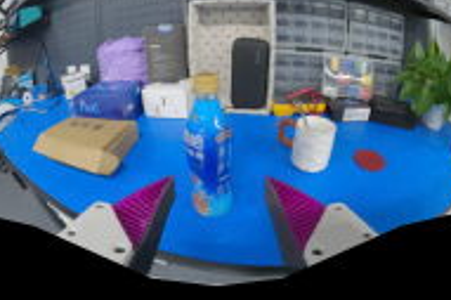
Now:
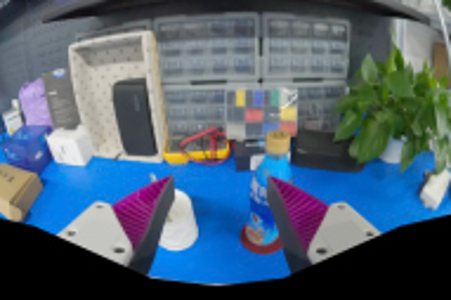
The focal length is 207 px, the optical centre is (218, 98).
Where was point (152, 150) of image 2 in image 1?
[261, 102]
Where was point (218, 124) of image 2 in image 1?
[312, 85]
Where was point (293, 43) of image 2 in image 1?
[368, 27]
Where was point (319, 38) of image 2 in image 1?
[385, 27]
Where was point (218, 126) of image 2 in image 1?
[314, 87]
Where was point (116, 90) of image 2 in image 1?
[237, 46]
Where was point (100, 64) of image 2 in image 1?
[213, 25]
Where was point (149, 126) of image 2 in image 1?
[265, 80]
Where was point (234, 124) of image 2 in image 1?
[330, 84]
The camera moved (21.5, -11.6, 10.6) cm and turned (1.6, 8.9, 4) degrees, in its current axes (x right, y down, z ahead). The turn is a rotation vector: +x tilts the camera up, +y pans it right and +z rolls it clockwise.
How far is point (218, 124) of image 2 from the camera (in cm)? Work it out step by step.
Same point in image 1: (312, 85)
Lens distortion: too large to triangulate
Depth: about 60.0 cm
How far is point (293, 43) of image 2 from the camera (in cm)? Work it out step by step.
Same point in image 1: (368, 27)
Lens distortion: too large to triangulate
Depth: about 51.9 cm
